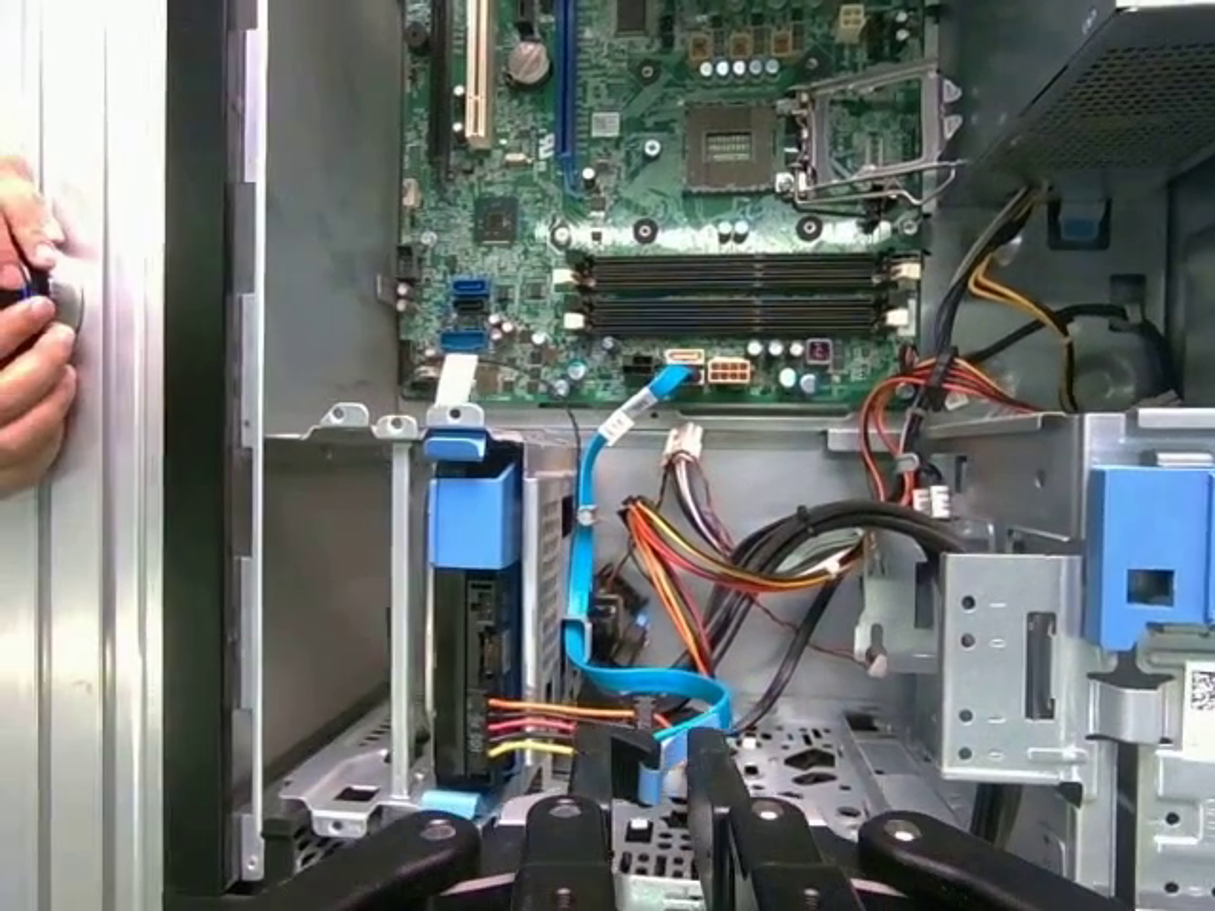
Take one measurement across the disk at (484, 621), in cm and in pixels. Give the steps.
Actual span ≈ 2.7 cm
Opposite edges: (429, 621), (519, 621)
Span in pixels = 519 - 429 = 90 px
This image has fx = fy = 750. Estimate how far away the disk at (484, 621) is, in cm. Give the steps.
Distance = focal length * actual span / span in pixels = 750 * 2.7 / 90 = 22.5 cm
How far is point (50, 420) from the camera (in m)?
0.393
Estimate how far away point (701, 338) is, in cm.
34.9
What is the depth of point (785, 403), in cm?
34.9
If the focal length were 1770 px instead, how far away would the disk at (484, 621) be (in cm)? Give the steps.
Distance = focal length * actual span / span in pixels = 1770 * 2.7 / 90 = 53.1 cm
